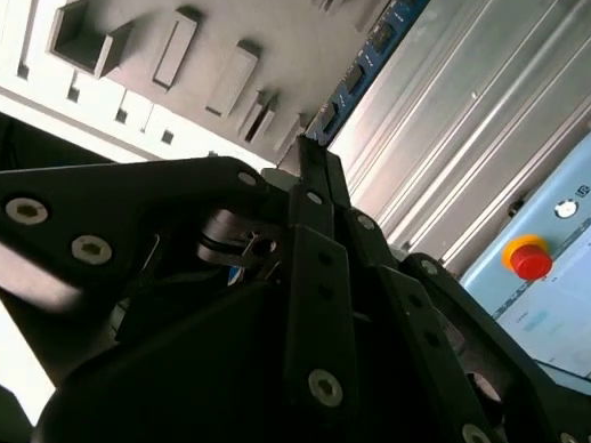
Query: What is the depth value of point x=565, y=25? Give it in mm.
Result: 316 mm
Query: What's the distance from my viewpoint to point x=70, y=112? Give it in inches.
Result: 14.0 in
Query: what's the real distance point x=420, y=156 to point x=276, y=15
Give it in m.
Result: 0.162 m
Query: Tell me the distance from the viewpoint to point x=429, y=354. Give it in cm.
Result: 8.5 cm
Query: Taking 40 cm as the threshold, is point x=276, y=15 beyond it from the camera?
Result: no
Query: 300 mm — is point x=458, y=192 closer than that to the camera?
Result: no
